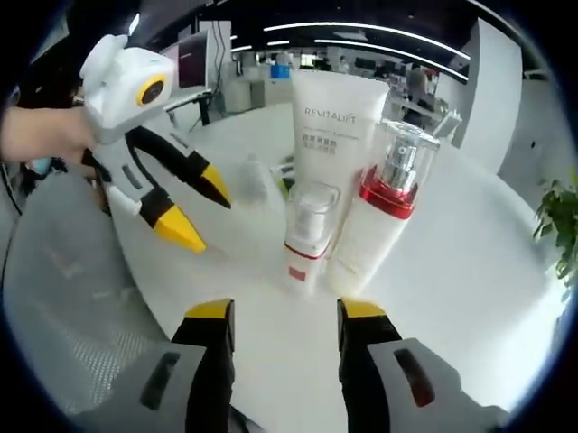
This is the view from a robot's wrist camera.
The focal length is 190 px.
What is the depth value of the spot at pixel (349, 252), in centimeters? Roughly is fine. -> 14 centimeters
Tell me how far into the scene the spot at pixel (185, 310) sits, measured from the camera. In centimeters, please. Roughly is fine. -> 17 centimeters
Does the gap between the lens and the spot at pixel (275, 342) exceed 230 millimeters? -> no
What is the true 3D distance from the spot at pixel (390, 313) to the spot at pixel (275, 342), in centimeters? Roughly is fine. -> 12 centimeters
